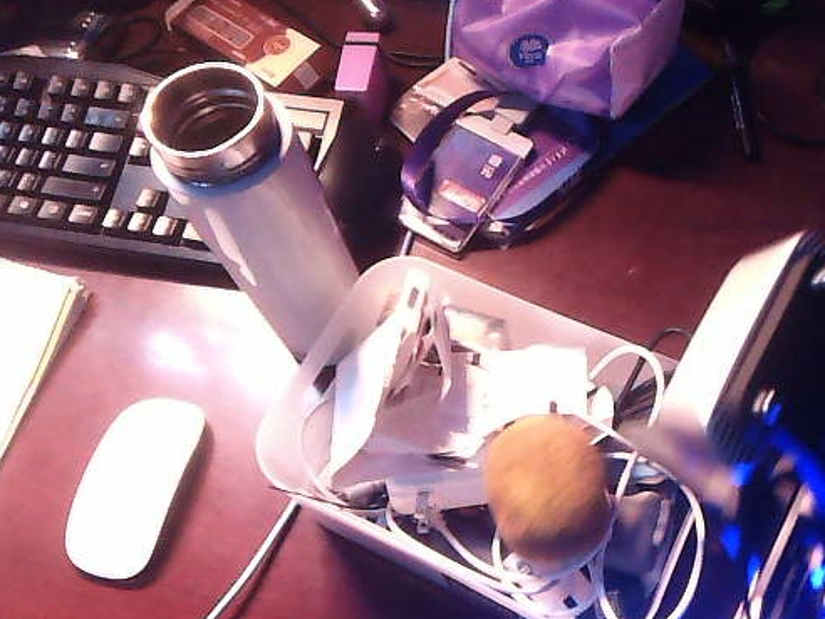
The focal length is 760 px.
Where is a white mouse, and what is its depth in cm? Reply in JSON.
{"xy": [134, 488], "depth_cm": 47.1}
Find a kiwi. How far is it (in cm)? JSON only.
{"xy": [545, 488], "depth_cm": 35.5}
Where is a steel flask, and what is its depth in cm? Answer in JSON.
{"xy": [242, 190], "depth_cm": 34.7}
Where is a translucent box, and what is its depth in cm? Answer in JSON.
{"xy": [302, 442], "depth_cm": 42.1}
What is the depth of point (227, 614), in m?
0.45
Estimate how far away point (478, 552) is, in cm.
42.5
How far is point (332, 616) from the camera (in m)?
0.44
